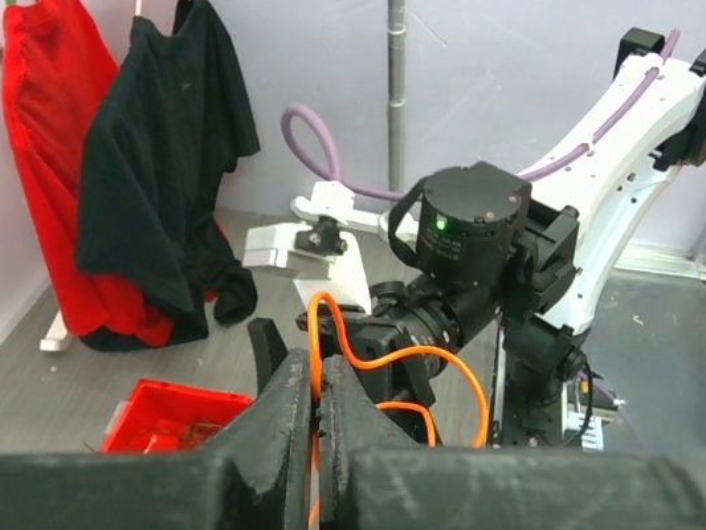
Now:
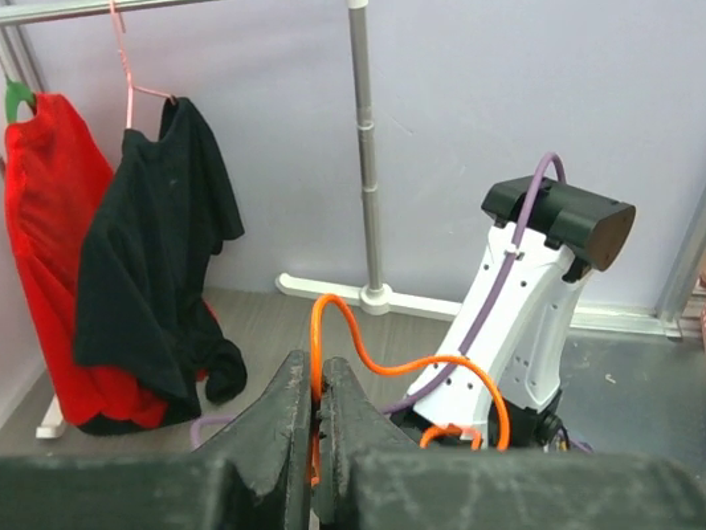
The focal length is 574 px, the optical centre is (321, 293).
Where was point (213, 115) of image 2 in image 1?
[231, 18]
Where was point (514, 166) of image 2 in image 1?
[555, 84]
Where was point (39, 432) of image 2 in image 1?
[43, 345]
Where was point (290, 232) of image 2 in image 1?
[309, 151]
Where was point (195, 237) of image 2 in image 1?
[208, 151]
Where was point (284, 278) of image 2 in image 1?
[299, 202]
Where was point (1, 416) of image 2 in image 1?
[7, 326]
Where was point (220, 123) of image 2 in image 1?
[238, 28]
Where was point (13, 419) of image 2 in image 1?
[19, 330]
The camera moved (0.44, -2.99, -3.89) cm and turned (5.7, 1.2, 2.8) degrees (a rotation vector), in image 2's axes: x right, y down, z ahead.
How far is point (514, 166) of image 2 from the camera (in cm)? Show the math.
Same point in image 1: (555, 84)
Lens distortion: small
Corrected for the turn = (555, 84) rotated by (-5.7, -1.2, -2.8) degrees = (525, 138)
Shift in y = 138 − 166 = -28 px
Pixels from centre = 138 − 293 = -155 px
Depth = (focal length × move down − pixels from centre × move ahead) / shift = (574 × (-2.99) − (-155) × (-3.89)) / (-28) = (-1716.26 − 602.95) / (-28) = -2319.21 / (-28) = 82.8 cm
